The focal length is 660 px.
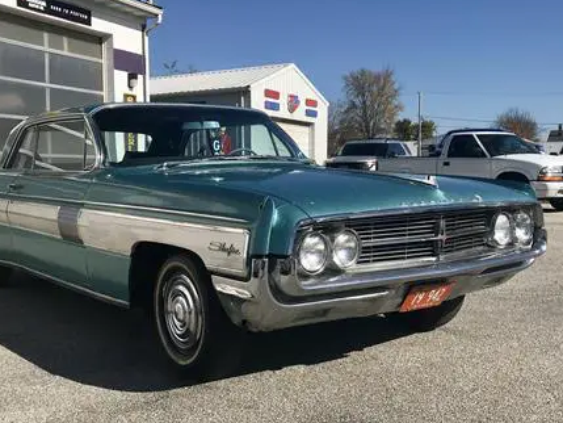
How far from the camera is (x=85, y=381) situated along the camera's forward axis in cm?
363

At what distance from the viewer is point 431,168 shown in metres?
14.9

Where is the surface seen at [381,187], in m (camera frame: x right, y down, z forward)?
(0.51, -0.12, 3.46)

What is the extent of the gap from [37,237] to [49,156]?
654 mm

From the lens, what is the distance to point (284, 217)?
2937 millimetres

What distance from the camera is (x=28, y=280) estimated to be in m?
6.63

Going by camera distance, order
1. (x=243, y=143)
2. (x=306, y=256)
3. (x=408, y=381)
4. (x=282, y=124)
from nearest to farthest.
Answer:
(x=306, y=256) → (x=408, y=381) → (x=243, y=143) → (x=282, y=124)

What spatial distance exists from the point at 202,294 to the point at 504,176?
37.4 ft

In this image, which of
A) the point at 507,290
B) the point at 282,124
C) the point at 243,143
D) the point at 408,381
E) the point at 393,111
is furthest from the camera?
the point at 393,111

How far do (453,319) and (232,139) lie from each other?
2.11 m

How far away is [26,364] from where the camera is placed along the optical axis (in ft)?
12.9

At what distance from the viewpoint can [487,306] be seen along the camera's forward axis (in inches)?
218

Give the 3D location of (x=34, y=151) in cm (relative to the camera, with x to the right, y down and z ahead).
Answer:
(-204, -50, 534)

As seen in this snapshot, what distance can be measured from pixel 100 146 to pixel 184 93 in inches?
757

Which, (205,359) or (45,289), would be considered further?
(45,289)

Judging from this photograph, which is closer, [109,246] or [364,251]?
[364,251]

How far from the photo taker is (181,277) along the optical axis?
3.49 meters

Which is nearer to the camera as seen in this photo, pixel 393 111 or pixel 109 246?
pixel 109 246

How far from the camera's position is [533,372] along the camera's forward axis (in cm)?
388

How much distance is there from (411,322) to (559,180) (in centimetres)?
980

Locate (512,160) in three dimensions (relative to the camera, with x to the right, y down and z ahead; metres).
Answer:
(4.57, -1.00, 13.53)

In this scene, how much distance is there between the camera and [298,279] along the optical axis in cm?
298

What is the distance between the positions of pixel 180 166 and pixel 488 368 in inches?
87.2
